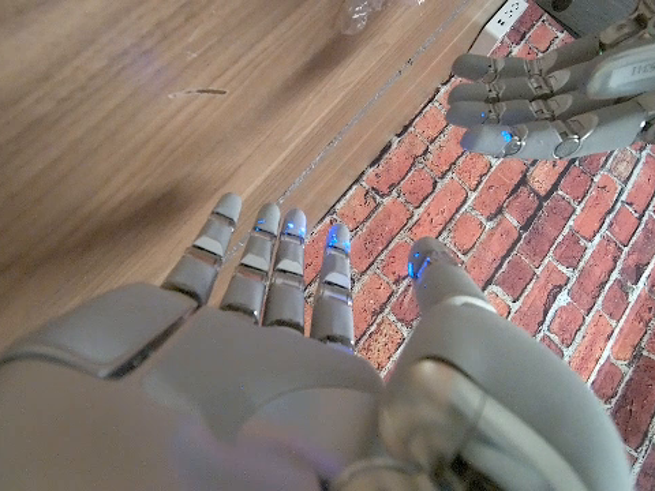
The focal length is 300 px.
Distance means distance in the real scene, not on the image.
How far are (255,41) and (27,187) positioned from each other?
12.1 cm

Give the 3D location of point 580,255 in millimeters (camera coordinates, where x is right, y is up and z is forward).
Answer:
(562, -22, 703)

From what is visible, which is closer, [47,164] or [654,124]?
[47,164]

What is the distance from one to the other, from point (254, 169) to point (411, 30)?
0.797ft

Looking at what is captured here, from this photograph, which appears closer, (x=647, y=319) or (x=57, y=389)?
(x=57, y=389)

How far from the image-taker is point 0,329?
5.55 inches

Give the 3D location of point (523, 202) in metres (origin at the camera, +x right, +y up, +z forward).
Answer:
(0.442, 0.089, 0.713)

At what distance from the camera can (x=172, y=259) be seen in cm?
23.6

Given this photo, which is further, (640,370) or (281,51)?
(640,370)

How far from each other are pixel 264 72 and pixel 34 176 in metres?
0.125

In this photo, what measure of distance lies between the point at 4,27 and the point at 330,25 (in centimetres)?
17.9

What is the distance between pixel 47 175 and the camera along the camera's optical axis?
4.51 inches

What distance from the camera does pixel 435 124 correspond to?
733mm

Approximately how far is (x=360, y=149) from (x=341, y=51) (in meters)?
0.280

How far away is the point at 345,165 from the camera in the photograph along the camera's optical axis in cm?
51.3

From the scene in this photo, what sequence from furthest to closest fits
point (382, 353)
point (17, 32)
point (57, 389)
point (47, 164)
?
point (382, 353)
point (47, 164)
point (17, 32)
point (57, 389)

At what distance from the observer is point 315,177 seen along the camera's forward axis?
41.7 cm

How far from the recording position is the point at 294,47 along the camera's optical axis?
0.632 feet

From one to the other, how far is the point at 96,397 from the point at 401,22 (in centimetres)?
36.6

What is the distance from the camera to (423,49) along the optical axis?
1.433 feet

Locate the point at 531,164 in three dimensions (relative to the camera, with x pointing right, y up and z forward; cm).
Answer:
(47.9, 17.6, 74.5)

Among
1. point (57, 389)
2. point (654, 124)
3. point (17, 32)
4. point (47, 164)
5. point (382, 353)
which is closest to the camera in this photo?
point (57, 389)

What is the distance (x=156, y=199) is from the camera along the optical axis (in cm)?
17.6
